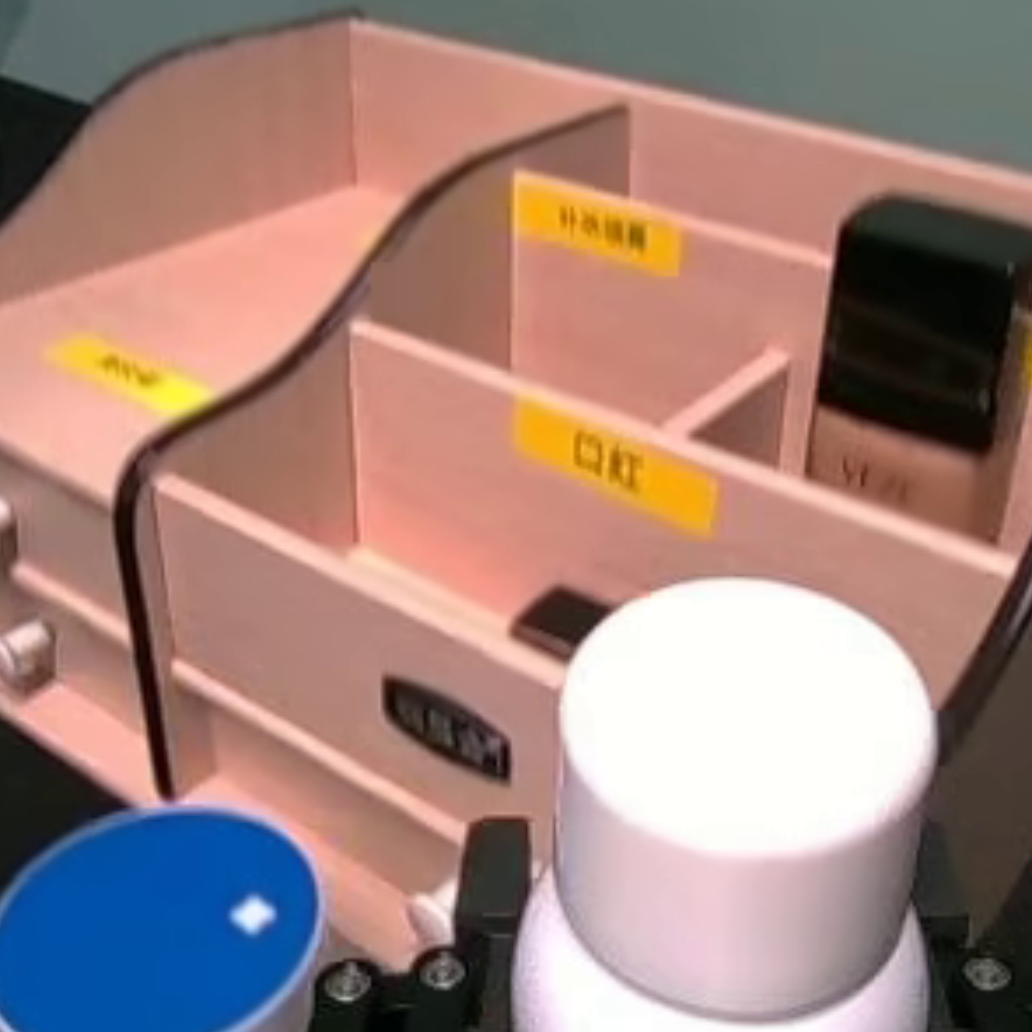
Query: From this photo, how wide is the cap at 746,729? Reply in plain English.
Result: roughly 3.1 centimeters
